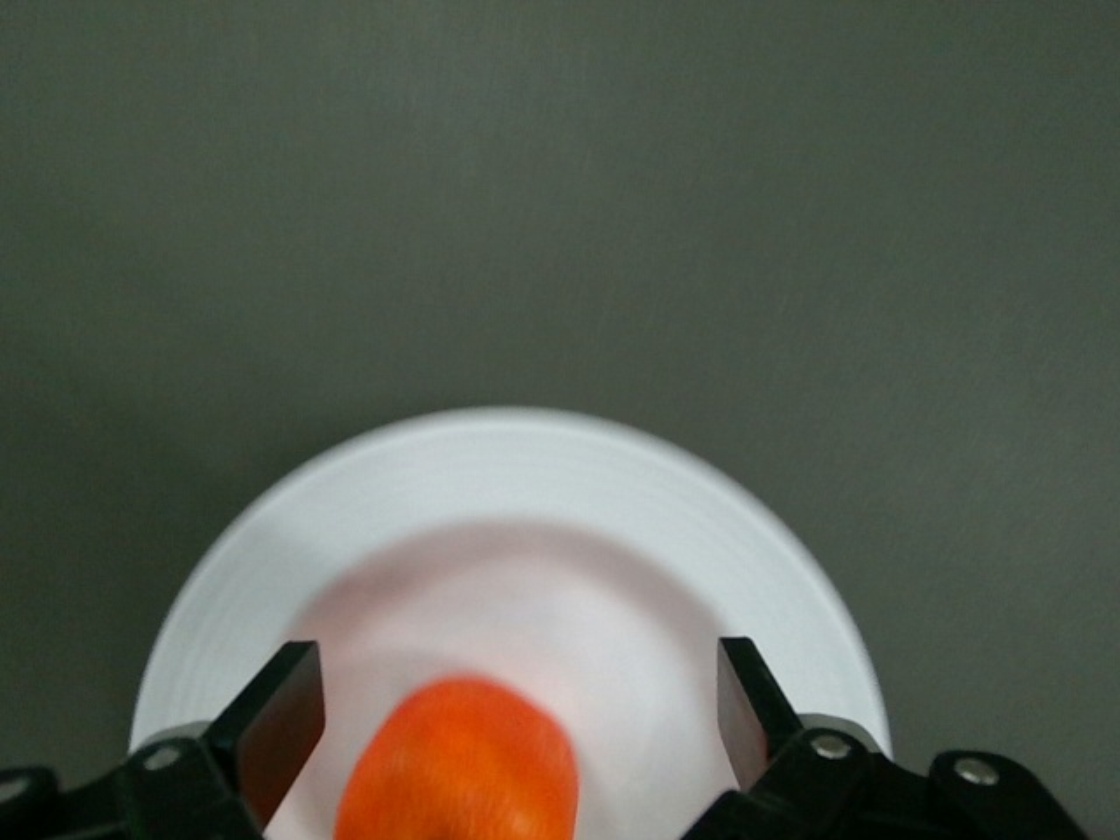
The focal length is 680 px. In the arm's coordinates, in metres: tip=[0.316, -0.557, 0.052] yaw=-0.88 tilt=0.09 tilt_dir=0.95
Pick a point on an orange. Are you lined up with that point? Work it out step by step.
Orange: pixel (459, 763)
Going straight down, the gripper lands at: (537, 621)
Gap right in the image ≈ -0.017 m
Gap up in the image ≈ -0.022 m
Image right, in the arm's axes = (cos(yaw), sin(yaw)) = (cos(-0.88), sin(-0.88)) = (0.637, -0.771)
Image up, in the arm's axes = (-sin(yaw), cos(yaw)) = (0.771, 0.637)
Move = gap right × image right + gap up × image up = -0.017 × (0.637, -0.771) + (-0.022) × (0.771, 0.637) = (-0.028, -0.001) m
Target = tip + move = (0.316, -0.557) + (-0.028, -0.001) = (0.288, -0.558) m
Distance to move = √((-0.028)² + (-0.001)²) = 0.028 m
Lined up (within 0.02 m)? 0.028 ≥ 0.02, so no
